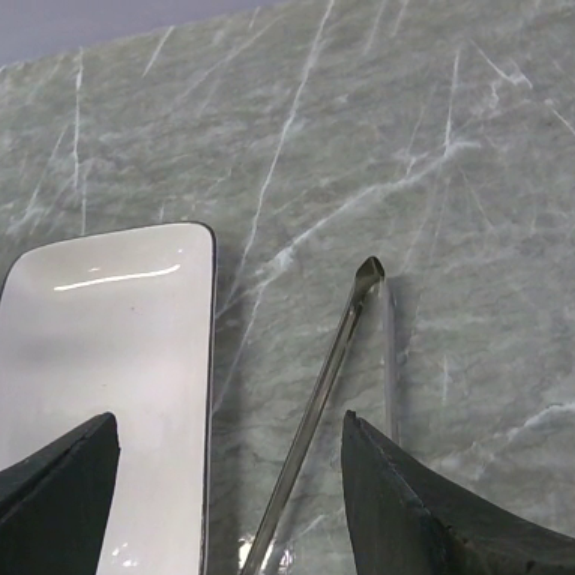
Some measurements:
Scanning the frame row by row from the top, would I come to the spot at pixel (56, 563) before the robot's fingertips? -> No.
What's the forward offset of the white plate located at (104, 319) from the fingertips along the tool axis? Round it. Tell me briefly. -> 19 cm in the pointing direction.
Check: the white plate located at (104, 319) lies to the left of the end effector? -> yes
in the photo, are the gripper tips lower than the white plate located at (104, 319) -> Yes.
